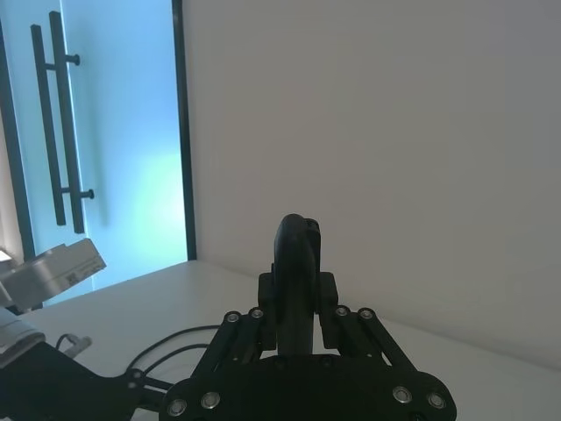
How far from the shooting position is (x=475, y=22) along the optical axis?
42.1 cm

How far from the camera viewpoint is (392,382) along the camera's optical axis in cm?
9.9

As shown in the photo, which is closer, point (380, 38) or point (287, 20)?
point (380, 38)

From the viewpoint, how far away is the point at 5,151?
5.545ft

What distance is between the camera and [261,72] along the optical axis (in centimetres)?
63.4

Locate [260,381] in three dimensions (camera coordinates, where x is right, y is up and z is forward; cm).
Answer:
(-0.6, -5.1, 10.1)

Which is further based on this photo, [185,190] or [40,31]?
[40,31]

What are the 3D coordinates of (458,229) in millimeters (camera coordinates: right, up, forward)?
(242, -27, 470)

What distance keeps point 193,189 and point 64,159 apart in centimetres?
79.3

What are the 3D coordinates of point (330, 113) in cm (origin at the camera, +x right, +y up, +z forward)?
(8.1, 15.6, 56.0)

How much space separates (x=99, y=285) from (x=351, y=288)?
1113mm

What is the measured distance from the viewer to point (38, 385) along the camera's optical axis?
0.244 m

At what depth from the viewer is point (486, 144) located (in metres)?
0.433

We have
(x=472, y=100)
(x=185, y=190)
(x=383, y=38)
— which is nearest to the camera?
(x=472, y=100)

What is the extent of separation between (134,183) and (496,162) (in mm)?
960

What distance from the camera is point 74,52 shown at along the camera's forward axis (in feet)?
3.869

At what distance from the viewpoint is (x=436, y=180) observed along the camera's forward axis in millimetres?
478

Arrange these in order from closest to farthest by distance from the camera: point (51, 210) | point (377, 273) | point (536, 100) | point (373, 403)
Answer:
point (373, 403)
point (536, 100)
point (377, 273)
point (51, 210)

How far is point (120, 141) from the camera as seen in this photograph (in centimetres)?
108.1

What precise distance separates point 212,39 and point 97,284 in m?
1.066

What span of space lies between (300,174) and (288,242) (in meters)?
0.476

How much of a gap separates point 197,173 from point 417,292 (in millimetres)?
522
